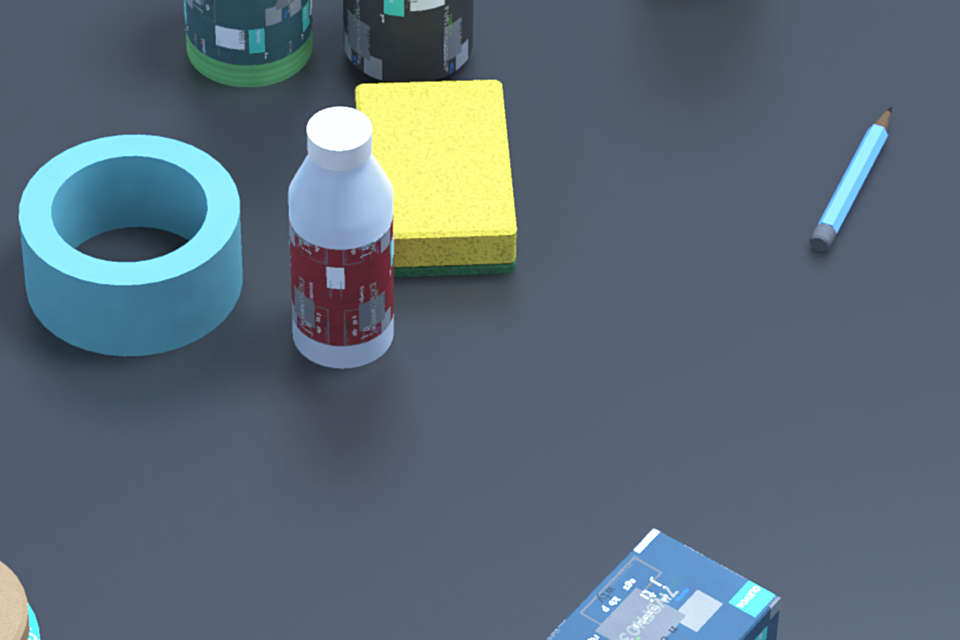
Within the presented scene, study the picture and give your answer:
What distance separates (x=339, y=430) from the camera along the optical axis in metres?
1.793

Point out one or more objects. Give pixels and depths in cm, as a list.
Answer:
- bottle [341, 244]: 176.4 cm
- sponge [445, 175]: 187.8 cm

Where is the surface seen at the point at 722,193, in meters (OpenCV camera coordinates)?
(0.123, -0.064, 1.914)

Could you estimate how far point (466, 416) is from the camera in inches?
70.90

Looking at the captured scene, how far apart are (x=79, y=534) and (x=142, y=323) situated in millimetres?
121

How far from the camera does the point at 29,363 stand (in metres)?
1.822

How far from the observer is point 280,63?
1.962 m

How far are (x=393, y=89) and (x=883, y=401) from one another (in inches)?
12.04

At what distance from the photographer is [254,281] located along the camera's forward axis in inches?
73.40

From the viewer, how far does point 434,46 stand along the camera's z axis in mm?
1947

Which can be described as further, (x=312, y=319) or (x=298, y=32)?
(x=298, y=32)

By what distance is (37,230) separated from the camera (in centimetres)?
181.9

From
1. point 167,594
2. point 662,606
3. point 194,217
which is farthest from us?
point 194,217

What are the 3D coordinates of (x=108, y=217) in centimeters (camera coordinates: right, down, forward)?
(-18.5, -5.1, 188.2)

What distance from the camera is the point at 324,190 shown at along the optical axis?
175.2cm

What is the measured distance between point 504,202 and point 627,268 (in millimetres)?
70

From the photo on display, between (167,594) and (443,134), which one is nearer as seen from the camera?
(167,594)
